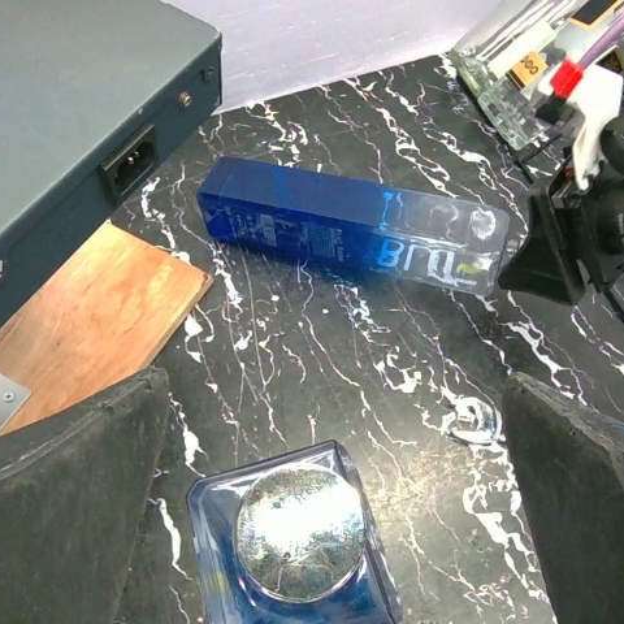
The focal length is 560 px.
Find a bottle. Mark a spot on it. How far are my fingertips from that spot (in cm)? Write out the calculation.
Where the fingertips would meet: at (332, 384), depth ≈ 14.9 cm
Bottle: at (342, 221), depth ≈ 50.2 cm
Forward = object depth - fingertip depth = 50.2 - 14.9 = 35.3 cm
Right of the fingertips ≈ 0.3 cm
Down from the fingertips ≈ -10.3 cm
Total distance = √(forward² + right² + down²) = √(35.3² + 0.3² + (-10.3)²) = 36.8 cm
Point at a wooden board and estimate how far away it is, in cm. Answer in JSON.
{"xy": [86, 334], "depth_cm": 48.4}
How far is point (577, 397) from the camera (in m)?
0.503
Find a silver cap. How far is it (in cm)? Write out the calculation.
Pixel: (300, 516)
Opposite edges: (235, 533), (364, 533)
Size in pixels = 364 - 235 = 129 px
Actual size ≈ 3.2 cm
Distance = focal length × actual size / size in pixels = 560 × 3.2 / 129 = 13.9 cm
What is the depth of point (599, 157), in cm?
38.6
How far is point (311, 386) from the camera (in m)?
0.490
